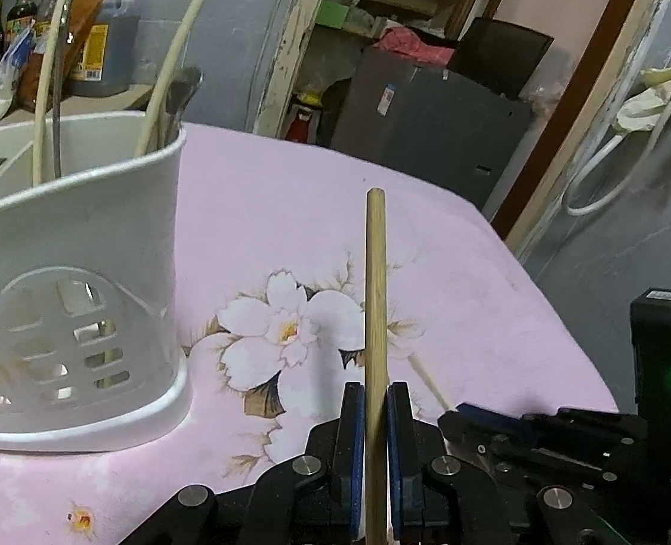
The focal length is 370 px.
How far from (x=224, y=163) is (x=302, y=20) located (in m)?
0.38

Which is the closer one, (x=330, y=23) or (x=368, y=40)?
(x=330, y=23)

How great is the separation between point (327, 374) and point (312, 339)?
2.6cm

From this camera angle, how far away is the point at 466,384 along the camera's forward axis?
228mm

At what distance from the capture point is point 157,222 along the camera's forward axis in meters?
0.10

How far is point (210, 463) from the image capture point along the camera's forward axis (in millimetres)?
145

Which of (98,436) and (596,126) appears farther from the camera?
(596,126)

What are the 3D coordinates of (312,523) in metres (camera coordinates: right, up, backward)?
(-0.006, -0.050, -0.061)

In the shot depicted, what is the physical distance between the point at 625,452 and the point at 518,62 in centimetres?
131.3

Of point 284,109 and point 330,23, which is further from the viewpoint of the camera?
point 330,23

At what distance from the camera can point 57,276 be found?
8.0cm

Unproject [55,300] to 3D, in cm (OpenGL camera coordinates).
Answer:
(-8.1, -0.6, -8.3)

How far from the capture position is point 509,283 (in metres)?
0.34

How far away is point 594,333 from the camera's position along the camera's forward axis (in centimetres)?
75.7

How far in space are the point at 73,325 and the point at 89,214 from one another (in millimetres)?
39

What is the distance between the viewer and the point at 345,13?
1.42 metres

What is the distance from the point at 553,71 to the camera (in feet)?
3.02
